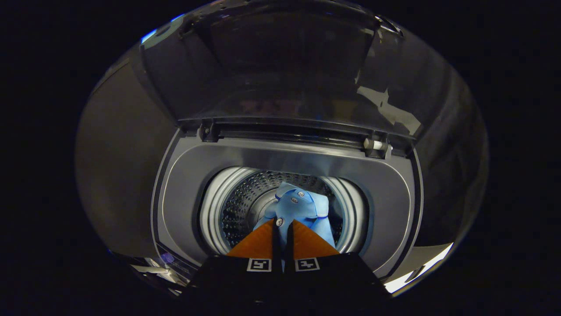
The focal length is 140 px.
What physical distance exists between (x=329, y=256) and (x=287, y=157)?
14.5 centimetres

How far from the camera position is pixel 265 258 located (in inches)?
3.02

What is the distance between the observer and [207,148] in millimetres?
200

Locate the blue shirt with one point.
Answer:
[302,208]

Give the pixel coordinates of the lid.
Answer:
(285, 61)

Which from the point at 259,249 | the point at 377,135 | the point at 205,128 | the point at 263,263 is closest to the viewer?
the point at 263,263

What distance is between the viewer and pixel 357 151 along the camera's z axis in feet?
0.571

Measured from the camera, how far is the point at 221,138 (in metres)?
0.199

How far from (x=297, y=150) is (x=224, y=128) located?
120 millimetres

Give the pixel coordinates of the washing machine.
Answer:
(184,193)

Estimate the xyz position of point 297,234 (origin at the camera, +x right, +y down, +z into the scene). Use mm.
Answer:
(12, 70, 111)

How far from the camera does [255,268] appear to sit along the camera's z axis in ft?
0.202

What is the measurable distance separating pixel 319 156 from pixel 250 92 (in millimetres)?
122

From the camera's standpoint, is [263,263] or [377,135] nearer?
[263,263]

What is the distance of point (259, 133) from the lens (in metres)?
0.198

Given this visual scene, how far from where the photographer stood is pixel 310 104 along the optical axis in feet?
0.487

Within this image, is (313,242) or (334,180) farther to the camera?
(334,180)

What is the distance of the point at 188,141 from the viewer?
0.202 meters

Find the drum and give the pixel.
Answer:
(245,206)

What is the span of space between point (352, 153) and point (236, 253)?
178mm

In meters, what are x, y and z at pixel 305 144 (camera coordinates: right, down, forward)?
(0.028, -0.029, 0.182)
